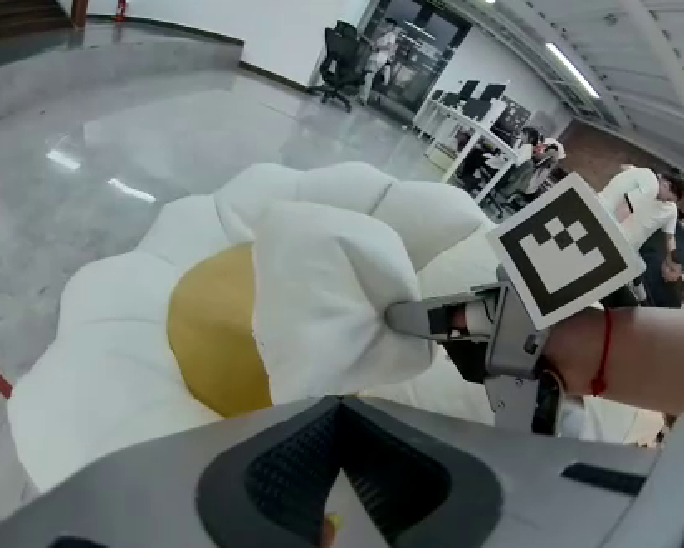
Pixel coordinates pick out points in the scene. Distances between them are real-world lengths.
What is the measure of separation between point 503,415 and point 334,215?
238mm

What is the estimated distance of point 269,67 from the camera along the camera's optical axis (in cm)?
263.3

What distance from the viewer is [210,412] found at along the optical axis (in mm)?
262

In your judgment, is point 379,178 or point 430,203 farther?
point 379,178

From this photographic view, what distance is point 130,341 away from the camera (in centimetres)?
27.6

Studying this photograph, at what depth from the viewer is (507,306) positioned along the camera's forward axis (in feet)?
0.427

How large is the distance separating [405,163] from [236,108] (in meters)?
1.684

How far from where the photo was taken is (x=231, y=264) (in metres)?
0.446

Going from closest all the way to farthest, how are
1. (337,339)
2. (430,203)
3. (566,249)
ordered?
1. (566,249)
2. (337,339)
3. (430,203)

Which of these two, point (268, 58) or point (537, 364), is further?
point (268, 58)

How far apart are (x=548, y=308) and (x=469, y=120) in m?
2.981

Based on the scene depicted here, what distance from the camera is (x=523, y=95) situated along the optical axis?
3.791m

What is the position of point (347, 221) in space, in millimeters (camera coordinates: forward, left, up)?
(263, -6, 56)

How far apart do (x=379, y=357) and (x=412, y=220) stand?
1.181 feet

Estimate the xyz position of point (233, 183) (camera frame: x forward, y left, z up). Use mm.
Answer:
(544, 256, 214)

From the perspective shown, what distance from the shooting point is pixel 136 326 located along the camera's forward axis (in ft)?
0.978

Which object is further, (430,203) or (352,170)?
(352,170)

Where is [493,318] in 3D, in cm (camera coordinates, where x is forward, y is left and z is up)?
(14.5, -9.7, -2.8)

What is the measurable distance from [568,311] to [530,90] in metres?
6.349

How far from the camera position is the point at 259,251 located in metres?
0.258

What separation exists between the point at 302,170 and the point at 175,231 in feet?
3.490

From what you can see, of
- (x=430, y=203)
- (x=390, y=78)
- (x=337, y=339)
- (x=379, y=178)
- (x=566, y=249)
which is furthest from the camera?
(x=390, y=78)

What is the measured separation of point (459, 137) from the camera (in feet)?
9.791
